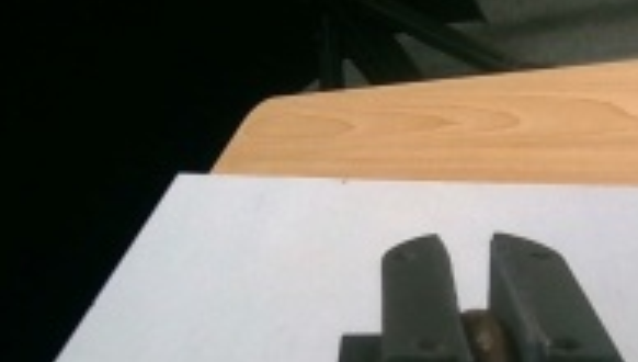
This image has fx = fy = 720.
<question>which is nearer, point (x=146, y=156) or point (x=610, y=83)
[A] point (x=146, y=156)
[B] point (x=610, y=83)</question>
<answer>B</answer>
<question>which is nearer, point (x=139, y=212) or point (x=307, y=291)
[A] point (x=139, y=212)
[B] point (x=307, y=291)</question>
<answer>B</answer>
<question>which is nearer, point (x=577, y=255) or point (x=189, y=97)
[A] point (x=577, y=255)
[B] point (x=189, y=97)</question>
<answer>A</answer>
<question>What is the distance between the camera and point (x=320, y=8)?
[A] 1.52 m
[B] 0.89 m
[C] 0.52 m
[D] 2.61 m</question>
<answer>A</answer>
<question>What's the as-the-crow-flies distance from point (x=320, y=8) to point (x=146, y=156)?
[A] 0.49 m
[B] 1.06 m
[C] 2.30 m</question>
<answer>A</answer>
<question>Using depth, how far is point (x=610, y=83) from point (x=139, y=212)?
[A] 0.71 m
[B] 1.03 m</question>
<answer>B</answer>
